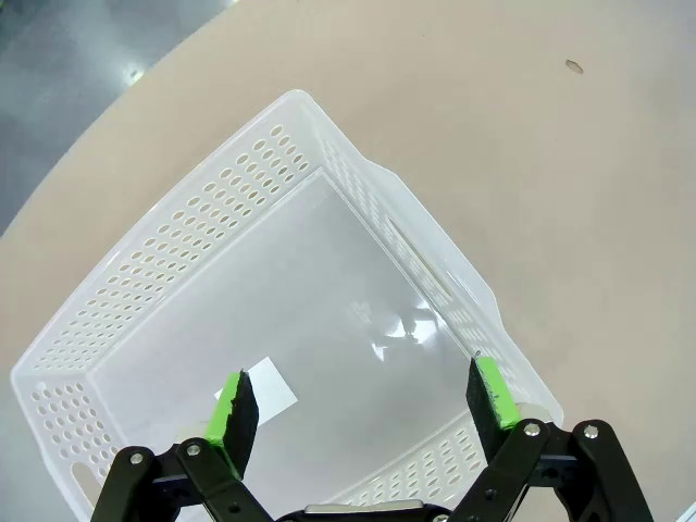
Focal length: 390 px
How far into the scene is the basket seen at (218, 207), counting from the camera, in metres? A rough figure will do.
It's about 0.22m away.

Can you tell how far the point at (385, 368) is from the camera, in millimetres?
238mm, roughly.

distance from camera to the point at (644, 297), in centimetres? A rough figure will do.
22cm.

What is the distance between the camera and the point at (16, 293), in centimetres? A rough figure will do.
30cm.

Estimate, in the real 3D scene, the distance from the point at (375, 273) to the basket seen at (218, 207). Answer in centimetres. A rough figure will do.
They're about 10cm apart.

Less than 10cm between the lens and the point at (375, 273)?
no

